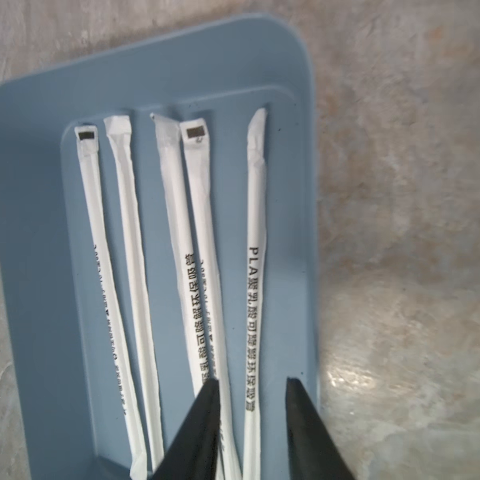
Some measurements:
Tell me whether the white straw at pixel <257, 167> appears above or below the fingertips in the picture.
The white straw at pixel <257, 167> appears above the fingertips in the picture.
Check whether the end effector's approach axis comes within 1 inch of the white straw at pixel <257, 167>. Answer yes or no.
no
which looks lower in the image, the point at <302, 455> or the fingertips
The point at <302, 455> is lower in the image.
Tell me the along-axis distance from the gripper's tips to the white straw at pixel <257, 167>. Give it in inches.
Roughly 3.1 inches ahead of the tips.
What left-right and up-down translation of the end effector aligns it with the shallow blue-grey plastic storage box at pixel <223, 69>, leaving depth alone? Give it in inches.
0.8 inches to the left and 3.9 inches up, then it's aligned.
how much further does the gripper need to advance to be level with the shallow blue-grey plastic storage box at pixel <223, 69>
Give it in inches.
3.5 inches.
